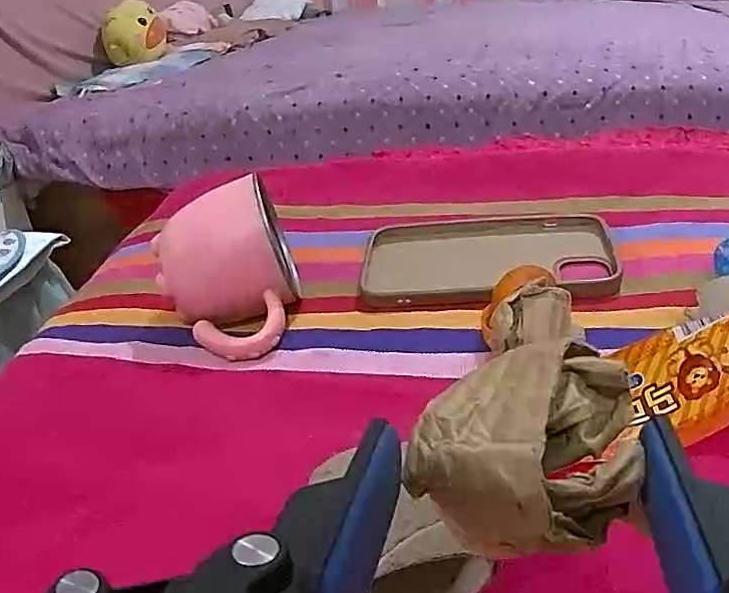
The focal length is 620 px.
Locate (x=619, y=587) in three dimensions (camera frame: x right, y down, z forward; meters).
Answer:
(0.078, 0.096, 0.173)

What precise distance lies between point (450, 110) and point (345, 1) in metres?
2.213

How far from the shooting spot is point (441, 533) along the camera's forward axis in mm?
174

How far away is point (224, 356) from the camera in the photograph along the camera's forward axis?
0.327m

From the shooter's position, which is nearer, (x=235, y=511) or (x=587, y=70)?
(x=235, y=511)

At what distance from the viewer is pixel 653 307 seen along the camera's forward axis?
30.3 cm

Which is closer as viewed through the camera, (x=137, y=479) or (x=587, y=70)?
(x=137, y=479)

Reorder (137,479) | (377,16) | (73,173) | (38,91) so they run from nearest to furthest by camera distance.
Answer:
(137,479), (73,173), (38,91), (377,16)

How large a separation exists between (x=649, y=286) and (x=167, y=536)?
0.278 metres

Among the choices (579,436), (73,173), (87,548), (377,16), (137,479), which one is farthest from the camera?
(377,16)

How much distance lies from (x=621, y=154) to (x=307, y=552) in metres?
0.428

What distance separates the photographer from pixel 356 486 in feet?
0.318

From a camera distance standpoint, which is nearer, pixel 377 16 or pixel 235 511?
pixel 235 511

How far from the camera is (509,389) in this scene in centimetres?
12.3

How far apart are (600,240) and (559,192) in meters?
0.069

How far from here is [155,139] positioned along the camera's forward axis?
1.223 meters

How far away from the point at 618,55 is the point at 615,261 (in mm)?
850

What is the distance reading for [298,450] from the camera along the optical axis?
262 mm

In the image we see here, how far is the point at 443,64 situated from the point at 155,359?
972 mm

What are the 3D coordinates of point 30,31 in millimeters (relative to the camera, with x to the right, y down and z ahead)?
(-1035, -741, 1523)

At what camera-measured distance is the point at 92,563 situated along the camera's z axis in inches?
8.62

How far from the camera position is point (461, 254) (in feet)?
1.235

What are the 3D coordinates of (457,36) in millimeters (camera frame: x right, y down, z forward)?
(212, -653, 1454)
